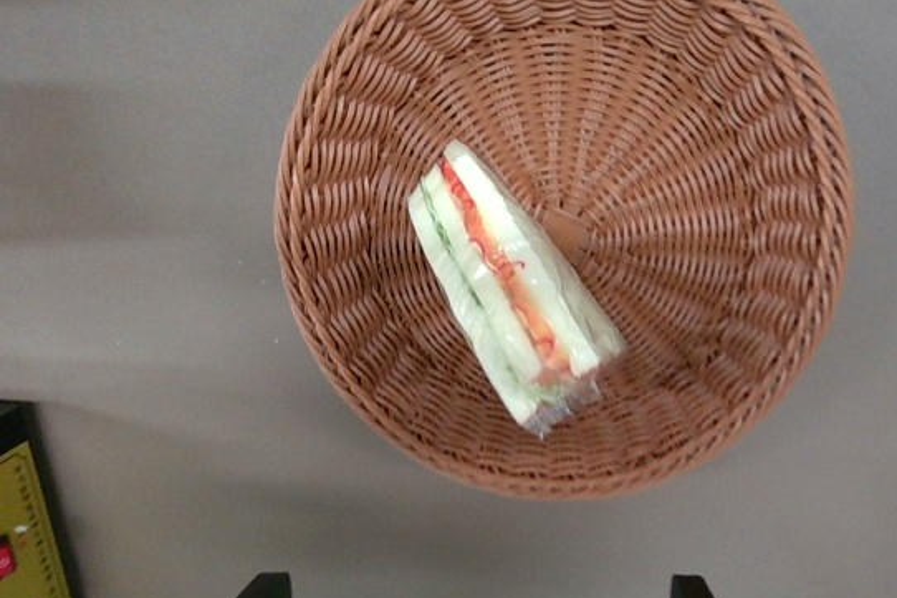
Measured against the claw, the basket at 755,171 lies right.
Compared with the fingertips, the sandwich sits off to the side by 0.4 centimetres to the right.
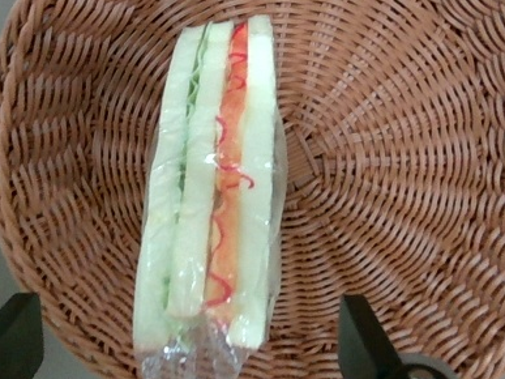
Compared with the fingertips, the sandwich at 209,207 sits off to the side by 0.4 centimetres to the right.
